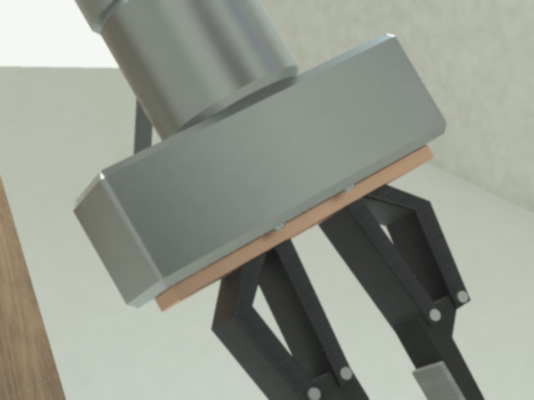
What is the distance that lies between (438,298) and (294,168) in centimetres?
8.1

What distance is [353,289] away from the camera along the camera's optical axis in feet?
11.490

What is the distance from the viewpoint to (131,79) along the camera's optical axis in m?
0.439

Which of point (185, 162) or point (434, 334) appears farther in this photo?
point (434, 334)

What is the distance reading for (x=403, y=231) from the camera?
46.4cm

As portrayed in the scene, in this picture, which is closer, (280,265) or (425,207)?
(280,265)

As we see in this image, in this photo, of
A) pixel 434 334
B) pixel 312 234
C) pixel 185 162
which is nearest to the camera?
pixel 185 162

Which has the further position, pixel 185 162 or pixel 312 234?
pixel 312 234

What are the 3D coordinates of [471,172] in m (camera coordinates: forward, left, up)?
(4.579, -0.797, 0.109)

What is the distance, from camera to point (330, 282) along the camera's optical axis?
3535 millimetres

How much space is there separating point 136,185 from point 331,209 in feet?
0.262

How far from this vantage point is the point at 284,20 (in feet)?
18.260

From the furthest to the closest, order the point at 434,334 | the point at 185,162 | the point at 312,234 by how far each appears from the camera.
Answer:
the point at 312,234, the point at 434,334, the point at 185,162

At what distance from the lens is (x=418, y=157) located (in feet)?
1.520

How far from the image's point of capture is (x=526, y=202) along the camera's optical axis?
433.9 centimetres

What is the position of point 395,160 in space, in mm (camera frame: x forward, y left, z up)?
(450, -49, 15)

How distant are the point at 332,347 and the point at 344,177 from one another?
0.063m

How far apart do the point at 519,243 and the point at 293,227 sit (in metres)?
3.666

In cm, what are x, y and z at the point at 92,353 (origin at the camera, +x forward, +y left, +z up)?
(297.2, 44.3, -39.0)

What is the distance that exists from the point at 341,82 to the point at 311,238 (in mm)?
3430

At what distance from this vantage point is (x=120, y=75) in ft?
18.836

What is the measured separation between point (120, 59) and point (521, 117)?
4.011 metres

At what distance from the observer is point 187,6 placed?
0.422 m
